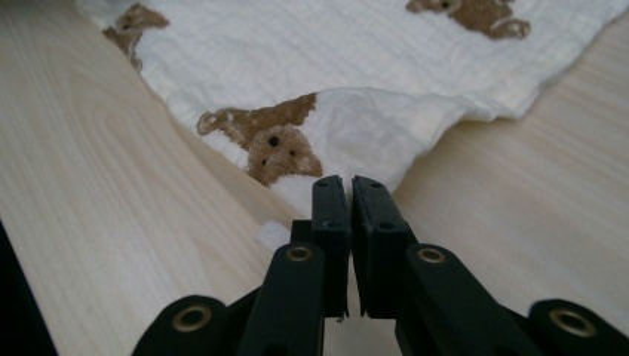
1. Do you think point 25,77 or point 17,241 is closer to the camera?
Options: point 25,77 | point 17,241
point 17,241
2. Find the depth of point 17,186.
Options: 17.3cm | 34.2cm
17.3cm
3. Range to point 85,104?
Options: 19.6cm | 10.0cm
19.6cm
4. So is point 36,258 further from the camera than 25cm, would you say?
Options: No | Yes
No
